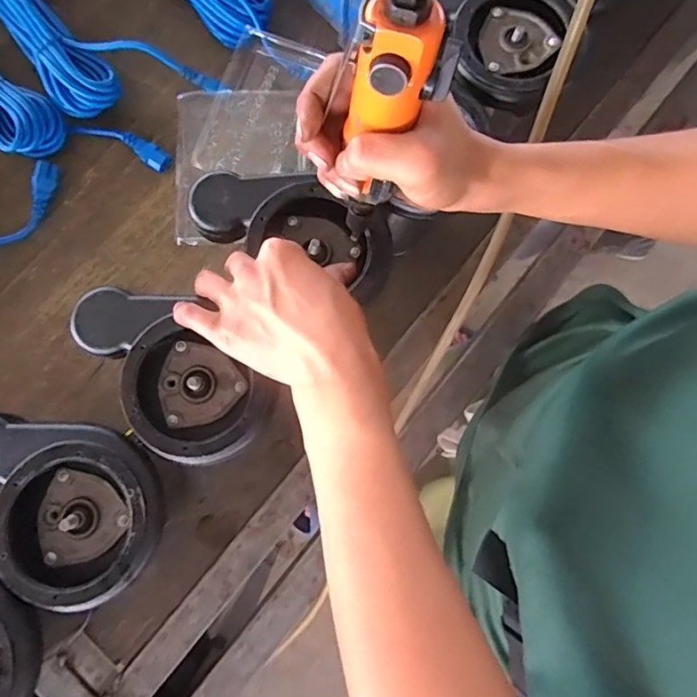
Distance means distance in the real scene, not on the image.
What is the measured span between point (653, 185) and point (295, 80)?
1.510 feet

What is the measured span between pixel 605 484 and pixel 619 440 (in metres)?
0.03

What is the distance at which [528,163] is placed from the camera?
0.32 meters

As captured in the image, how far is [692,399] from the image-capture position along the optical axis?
0.32 meters

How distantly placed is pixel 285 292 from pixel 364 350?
0.06 meters

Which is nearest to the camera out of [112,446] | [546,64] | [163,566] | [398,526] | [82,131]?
[398,526]

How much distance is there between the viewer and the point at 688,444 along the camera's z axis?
0.993 ft

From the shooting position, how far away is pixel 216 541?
1.862ft

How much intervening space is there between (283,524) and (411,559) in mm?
326

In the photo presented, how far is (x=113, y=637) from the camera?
0.56 metres

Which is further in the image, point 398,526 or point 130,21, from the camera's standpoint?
point 130,21

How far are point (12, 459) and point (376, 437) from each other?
11.05 inches

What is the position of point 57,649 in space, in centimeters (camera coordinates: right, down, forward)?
(-29.3, 29.7, 55.4)

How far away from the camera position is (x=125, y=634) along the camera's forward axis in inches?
22.04

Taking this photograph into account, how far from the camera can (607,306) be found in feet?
1.63

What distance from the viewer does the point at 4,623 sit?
38.2cm

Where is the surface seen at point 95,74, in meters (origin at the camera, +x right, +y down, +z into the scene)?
(-0.299, -0.325, 0.587)

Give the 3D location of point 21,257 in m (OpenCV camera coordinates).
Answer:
(-0.382, -0.107, 0.595)

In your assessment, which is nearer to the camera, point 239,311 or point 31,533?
point 239,311

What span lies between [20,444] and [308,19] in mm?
589

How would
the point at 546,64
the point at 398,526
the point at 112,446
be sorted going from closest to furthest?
the point at 398,526, the point at 112,446, the point at 546,64

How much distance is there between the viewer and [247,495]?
0.58 metres

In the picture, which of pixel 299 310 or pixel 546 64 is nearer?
pixel 299 310
